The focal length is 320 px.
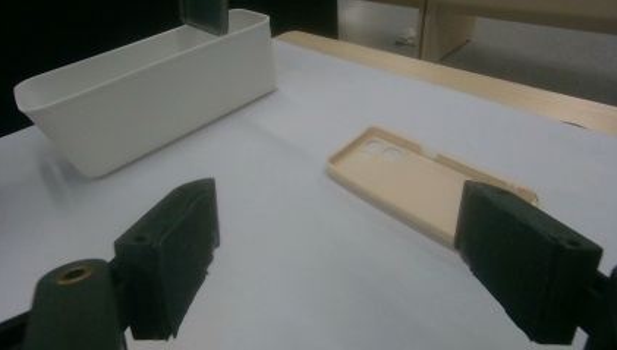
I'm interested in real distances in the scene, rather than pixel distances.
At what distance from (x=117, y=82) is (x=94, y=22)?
0.70 m

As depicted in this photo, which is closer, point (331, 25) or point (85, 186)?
point (85, 186)

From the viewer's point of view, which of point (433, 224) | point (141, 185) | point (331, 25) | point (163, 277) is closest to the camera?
point (163, 277)

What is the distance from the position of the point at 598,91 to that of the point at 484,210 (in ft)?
6.49

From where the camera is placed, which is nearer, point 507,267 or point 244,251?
point 507,267

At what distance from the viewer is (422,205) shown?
0.874ft

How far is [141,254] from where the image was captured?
63mm

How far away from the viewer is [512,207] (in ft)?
0.26

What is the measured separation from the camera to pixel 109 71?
0.38 metres

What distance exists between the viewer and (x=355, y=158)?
0.32 meters

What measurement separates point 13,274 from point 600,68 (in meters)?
2.33

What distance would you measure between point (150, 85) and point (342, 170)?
21.7cm

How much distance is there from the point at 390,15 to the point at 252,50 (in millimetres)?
2629

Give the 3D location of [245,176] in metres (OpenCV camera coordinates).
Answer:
(-0.064, 0.001, 0.322)

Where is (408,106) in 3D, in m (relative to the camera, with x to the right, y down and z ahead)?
(0.119, -0.082, 0.381)

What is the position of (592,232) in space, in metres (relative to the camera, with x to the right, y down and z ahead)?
(0.204, 0.041, 0.228)

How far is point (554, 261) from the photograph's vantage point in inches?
2.56

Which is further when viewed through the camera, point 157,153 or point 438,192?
point 157,153

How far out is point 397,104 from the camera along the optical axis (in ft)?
1.26

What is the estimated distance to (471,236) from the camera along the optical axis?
93mm

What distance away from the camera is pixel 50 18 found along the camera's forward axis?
756mm

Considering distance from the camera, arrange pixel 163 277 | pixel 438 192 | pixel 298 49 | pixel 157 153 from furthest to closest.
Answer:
1. pixel 298 49
2. pixel 157 153
3. pixel 438 192
4. pixel 163 277

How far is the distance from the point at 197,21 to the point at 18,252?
301mm
